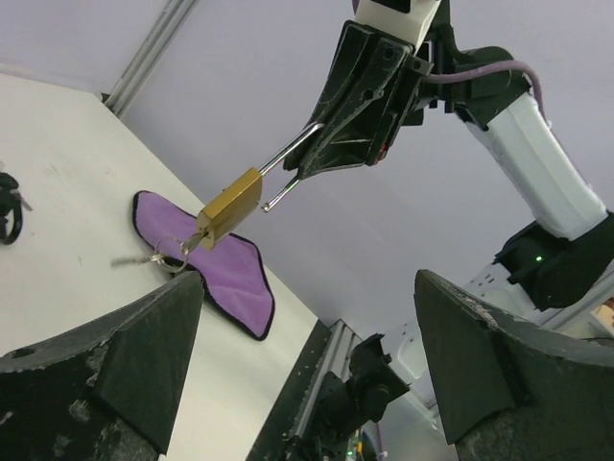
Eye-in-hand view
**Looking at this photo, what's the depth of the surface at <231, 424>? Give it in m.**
0.442

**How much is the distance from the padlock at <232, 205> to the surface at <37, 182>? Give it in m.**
0.430

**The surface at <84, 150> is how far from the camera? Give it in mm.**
640

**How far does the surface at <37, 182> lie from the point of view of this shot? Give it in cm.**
50.2

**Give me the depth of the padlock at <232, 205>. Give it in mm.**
226

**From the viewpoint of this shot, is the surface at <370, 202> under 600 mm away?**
No.

